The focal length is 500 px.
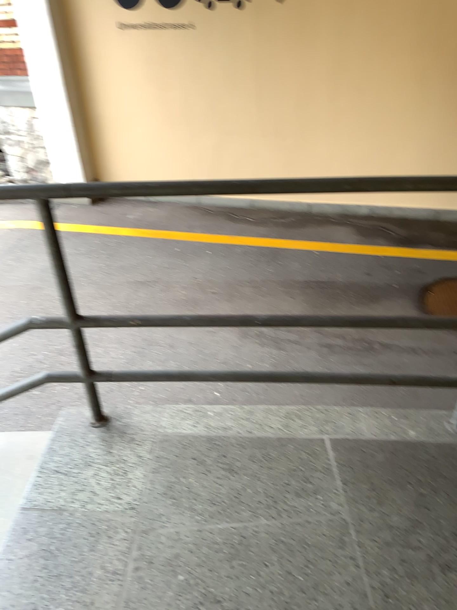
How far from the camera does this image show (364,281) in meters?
4.36

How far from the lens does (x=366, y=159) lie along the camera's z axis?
4.97 m

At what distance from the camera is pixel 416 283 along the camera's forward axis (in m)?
4.33

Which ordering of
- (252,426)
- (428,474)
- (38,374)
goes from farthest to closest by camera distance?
(38,374) → (252,426) → (428,474)

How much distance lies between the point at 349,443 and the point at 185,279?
2.87 metres

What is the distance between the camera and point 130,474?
5.63 feet

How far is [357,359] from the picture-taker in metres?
3.43

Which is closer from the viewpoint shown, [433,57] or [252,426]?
[252,426]

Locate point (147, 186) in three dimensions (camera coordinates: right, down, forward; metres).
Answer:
(-0.23, -0.32, 1.43)

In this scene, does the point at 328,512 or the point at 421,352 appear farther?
the point at 421,352

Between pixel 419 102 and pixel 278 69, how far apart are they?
51.7 inches

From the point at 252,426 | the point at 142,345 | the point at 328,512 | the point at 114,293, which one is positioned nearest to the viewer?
the point at 328,512

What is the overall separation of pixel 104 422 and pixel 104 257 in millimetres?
3253

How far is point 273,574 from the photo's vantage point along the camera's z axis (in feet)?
4.67

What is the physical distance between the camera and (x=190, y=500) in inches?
64.1

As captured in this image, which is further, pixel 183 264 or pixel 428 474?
pixel 183 264

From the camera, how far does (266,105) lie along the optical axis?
16.1ft

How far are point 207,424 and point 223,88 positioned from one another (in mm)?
3998

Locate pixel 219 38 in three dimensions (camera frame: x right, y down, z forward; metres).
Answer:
(-0.08, -2.46, 4.77)

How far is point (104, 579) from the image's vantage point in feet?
4.70

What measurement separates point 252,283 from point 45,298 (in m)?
1.76

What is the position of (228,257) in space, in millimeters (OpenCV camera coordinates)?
(10, -395, 4840)

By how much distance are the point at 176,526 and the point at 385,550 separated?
626 mm
